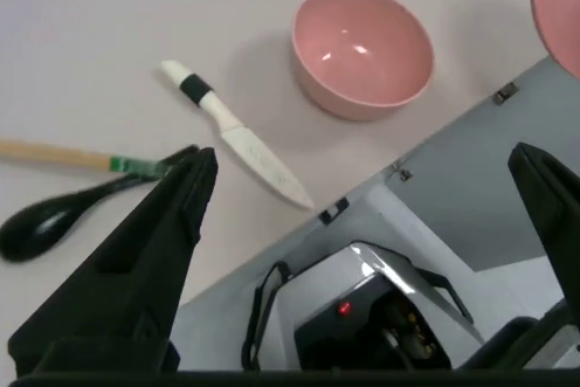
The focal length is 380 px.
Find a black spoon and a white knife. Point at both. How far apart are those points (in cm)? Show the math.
Black spoon: at (38, 227), depth ~ 28.8 cm
White knife: at (259, 157), depth ~ 36.8 cm
Difference across the image ~ 16.2 cm
Depth difference = 36.8 - 28.8 = 8.0 cm
Straight-line distance = sqrt(difference across the image**2 + depth difference**2) = sqrt(16.2**2 + 8.0**2) = 18.1 cm
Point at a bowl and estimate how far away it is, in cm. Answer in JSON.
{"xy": [361, 43], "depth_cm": 43.3}
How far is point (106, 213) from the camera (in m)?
0.32
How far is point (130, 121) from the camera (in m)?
0.36
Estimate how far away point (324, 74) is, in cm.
42.5
